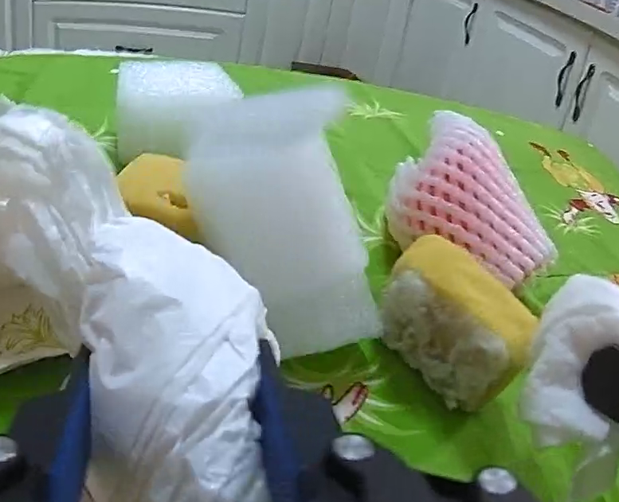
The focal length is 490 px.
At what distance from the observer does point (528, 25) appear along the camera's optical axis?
104.0 centimetres

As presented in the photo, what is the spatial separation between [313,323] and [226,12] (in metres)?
1.584

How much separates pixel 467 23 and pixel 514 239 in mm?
1322

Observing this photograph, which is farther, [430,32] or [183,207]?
[430,32]

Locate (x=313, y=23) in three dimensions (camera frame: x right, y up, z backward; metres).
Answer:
(0.048, 0.783, -1.589)

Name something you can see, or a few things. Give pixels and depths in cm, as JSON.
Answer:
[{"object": "crumpled white plastic bag", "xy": [171, 342], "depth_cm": 9.7}]

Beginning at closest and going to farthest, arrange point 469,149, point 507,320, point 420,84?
point 507,320 → point 469,149 → point 420,84

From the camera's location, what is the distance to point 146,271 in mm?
104

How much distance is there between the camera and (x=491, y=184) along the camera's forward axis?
21.8 cm

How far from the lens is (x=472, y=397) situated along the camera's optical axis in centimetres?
18.3

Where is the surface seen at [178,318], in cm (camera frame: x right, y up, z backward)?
(-2.7, -1.4, -10.0)

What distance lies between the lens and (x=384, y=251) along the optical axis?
0.265 m

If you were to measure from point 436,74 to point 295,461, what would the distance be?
5.153ft

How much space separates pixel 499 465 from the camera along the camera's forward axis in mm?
177

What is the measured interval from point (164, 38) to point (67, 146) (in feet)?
5.259

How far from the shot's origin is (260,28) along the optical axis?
156.2 centimetres

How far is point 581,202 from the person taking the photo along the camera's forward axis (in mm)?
420

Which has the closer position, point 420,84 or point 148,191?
point 148,191
